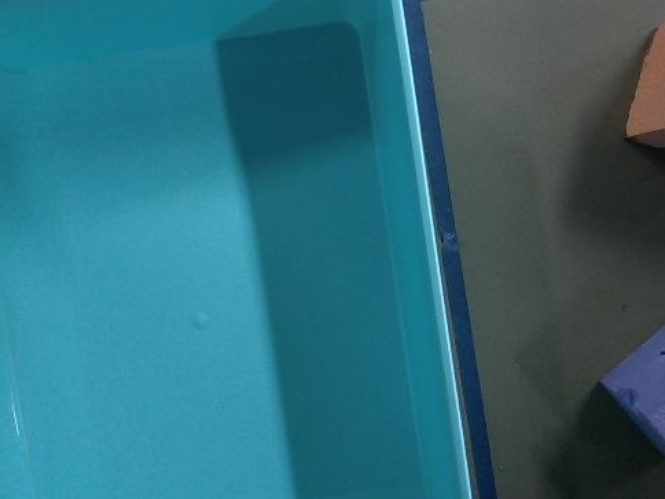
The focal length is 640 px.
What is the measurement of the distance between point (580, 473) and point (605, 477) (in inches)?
0.55

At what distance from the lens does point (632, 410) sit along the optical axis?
1.065 feet

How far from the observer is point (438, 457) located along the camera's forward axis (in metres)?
0.304

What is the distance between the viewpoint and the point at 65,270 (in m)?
0.356

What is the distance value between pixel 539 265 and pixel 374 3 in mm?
169

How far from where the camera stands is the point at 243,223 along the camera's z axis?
0.353 meters

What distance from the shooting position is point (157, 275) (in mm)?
356

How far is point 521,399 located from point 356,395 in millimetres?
92

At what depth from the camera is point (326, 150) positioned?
13.72 inches

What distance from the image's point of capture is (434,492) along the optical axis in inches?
13.36

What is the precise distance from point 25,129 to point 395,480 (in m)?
0.284

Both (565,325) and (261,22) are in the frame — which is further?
(565,325)

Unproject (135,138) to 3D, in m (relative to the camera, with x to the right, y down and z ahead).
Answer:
(-0.109, -0.061, 0.349)

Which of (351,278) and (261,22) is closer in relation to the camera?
(261,22)

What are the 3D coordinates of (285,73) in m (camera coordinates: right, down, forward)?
(-0.026, -0.096, 0.345)

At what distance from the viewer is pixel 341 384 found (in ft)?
1.182

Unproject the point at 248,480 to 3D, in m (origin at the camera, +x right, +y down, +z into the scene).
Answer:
(-0.048, 0.130, 0.366)

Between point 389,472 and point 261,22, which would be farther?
point 389,472

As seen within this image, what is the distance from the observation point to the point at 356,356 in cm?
35.9

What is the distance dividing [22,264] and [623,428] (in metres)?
0.348

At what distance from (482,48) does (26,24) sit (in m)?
0.227
